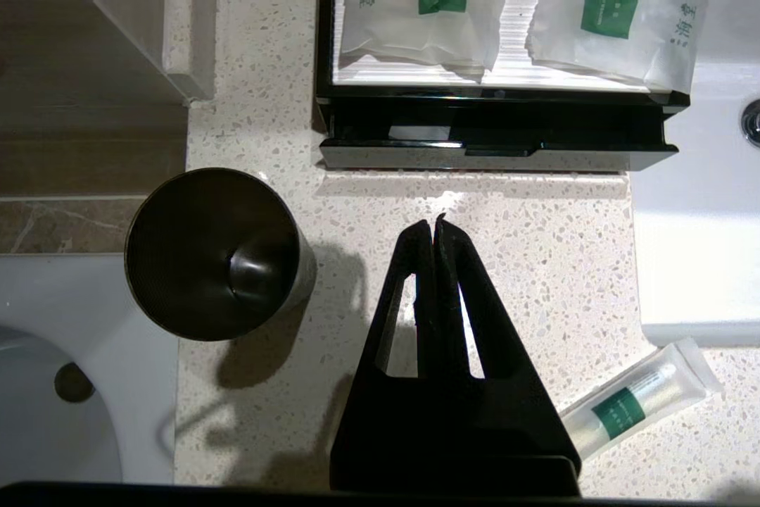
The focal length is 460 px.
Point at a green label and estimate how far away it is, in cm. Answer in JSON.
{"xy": [617, 410], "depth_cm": 29.1}
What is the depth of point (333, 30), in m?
0.271
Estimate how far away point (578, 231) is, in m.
0.325
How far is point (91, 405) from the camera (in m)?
0.911
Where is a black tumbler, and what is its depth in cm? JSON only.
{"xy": [220, 263], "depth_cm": 29.4}
